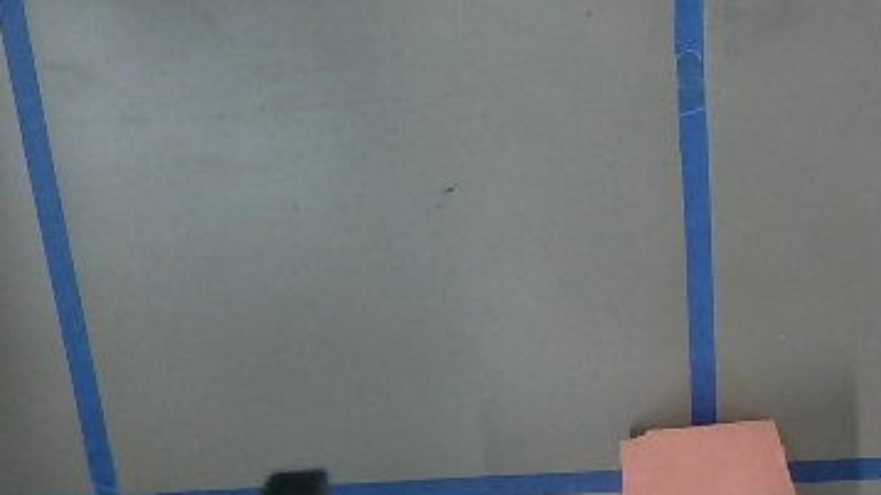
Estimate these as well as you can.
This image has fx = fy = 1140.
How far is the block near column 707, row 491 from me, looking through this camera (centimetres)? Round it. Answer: 41
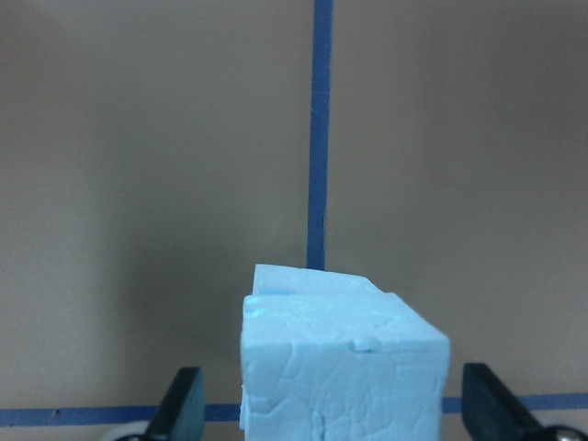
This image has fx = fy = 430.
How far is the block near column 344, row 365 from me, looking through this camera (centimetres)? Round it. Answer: 12
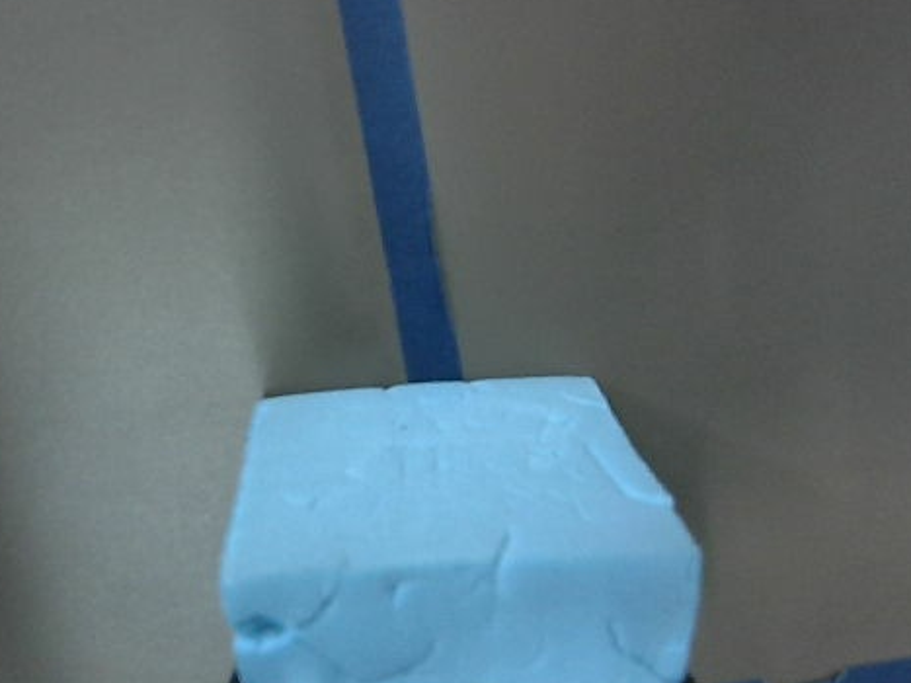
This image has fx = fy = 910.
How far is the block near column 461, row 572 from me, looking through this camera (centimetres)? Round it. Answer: 11
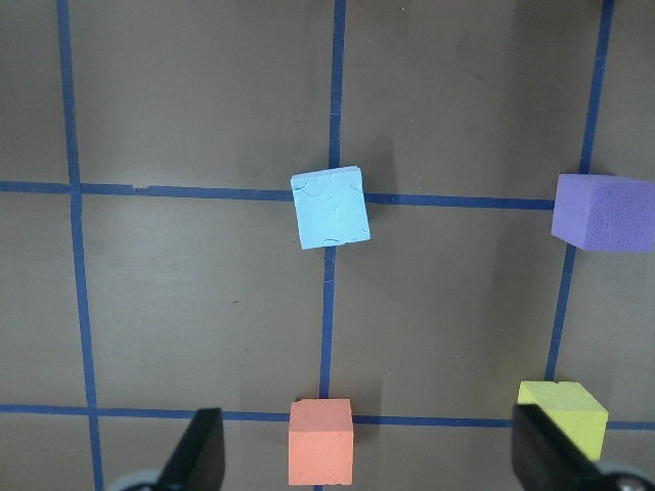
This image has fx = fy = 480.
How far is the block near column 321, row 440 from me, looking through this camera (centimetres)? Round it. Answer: 45
